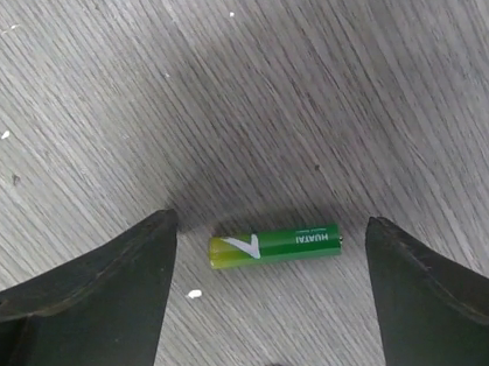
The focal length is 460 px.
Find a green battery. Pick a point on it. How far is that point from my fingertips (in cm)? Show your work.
Where the fingertips would meet: at (269, 221), depth ≈ 14.9 cm
Green battery: at (272, 247), depth ≈ 14.7 cm
Ahead = object depth − fingertip depth = 14.7 − 14.9 = -0.2 cm
Right of the fingertips ≈ 0.1 cm
Down from the fingertips ≈ 0.8 cm
Total distance = √(ahead² + right² + down²) = √((-0.2)² + 0.1² + 0.8²) = 0.8 cm
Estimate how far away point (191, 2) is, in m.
0.13
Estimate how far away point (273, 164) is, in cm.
14.5
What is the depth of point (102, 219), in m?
0.15
